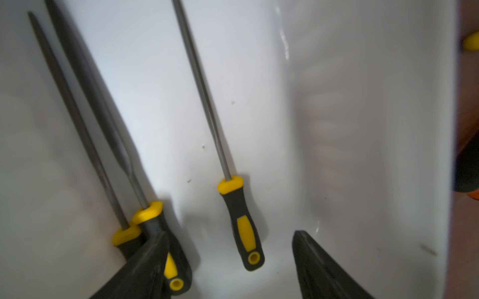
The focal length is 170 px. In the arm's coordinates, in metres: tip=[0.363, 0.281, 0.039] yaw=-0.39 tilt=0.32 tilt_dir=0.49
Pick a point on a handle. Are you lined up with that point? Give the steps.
Handle: at (245, 233)
Where the gripper would land: (229, 224)
Offset right in the picture ≈ 0.010 m
Offset up in the picture ≈ -0.004 m
Picture right, in the arm's axes = (cos(yaw), sin(yaw)) = (cos(-0.39), sin(-0.39)) = (0.925, -0.380)
Picture up, in the arm's axes = (-sin(yaw), cos(yaw)) = (0.380, 0.925)
Move = offset right × picture right + offset up × picture up = 0.010 × (0.925, -0.380) + (-0.004) × (0.380, 0.925) = (0.008, -0.007) m
Target = tip + move = (0.363, 0.281) + (0.008, -0.007) = (0.371, 0.274) m
Distance to move = √(0.008² + (-0.007)²) = 0.011 m
Lined up (within 0.02 m)? 0.011 < 0.02, so yes
